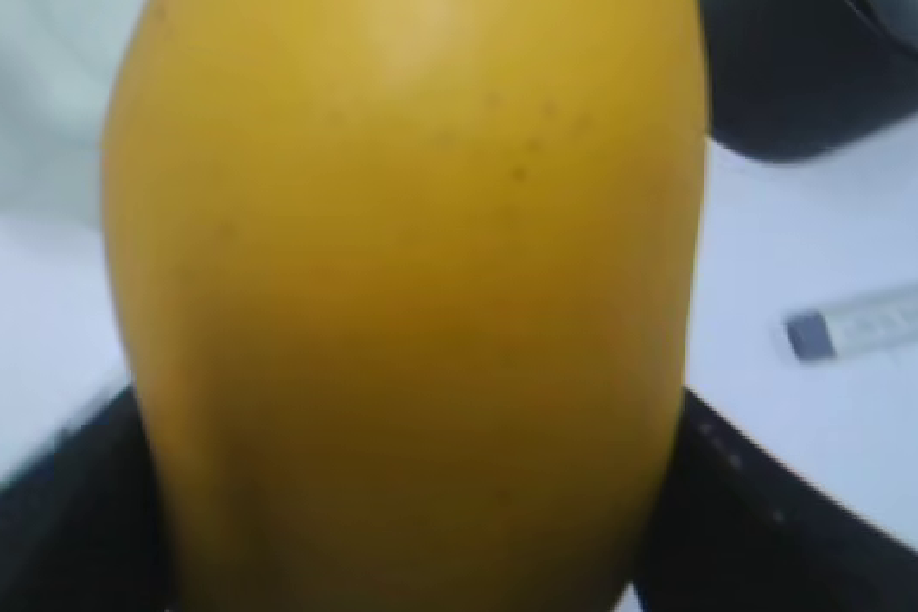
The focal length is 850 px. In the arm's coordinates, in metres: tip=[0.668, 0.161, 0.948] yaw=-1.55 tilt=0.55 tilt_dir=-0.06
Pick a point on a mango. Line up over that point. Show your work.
Mango: at (414, 234)
Where the gripper would land: (402, 425)
Offset right in the picture ≈ -0.004 m
Offset up in the picture ≈ 0.019 m
Picture right, in the arm's axes = (cos(yaw), sin(yaw)) = (cos(-1.55), sin(-1.55)) = (0.021, -1.000)
Picture up, in the arm's axes = (-sin(yaw), cos(yaw)) = (1.000, 0.021)
Move = offset right × picture right + offset up × picture up = -0.004 × (0.021, -1.000) + 0.019 × (1.000, 0.021) = (0.019, 0.004) m
Target = tip + move = (0.668, 0.161) + (0.019, 0.004) = (0.687, 0.165) m
Length of the move = √(0.019² + 0.004²) = 0.019 m
Lined up to begin with (within 0.02 m)? 0.019 < 0.02, so yes
